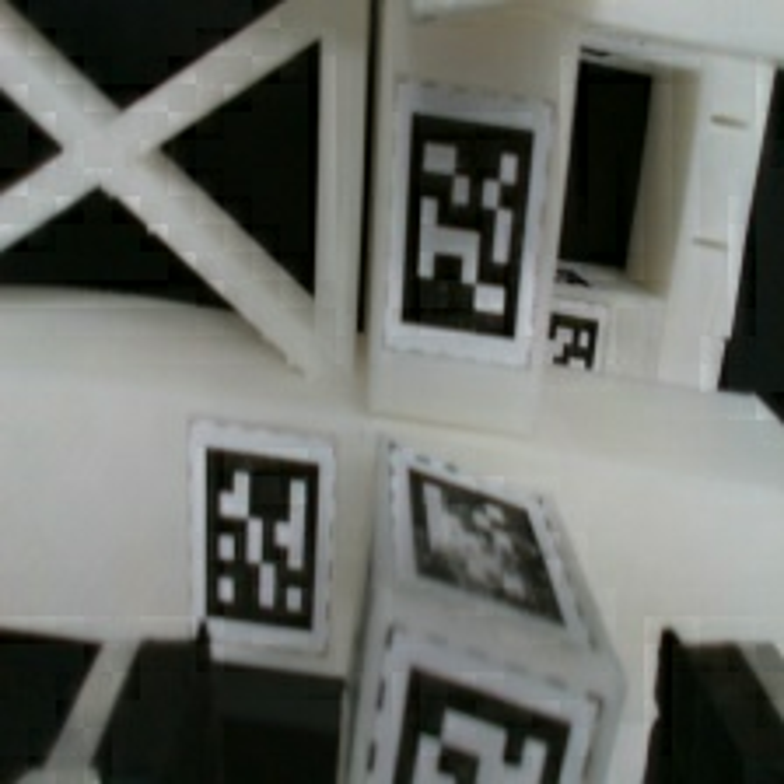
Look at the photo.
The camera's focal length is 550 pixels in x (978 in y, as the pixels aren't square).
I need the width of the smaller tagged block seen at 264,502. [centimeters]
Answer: 2.5 centimeters
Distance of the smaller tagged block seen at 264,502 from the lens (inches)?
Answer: 4.0 inches
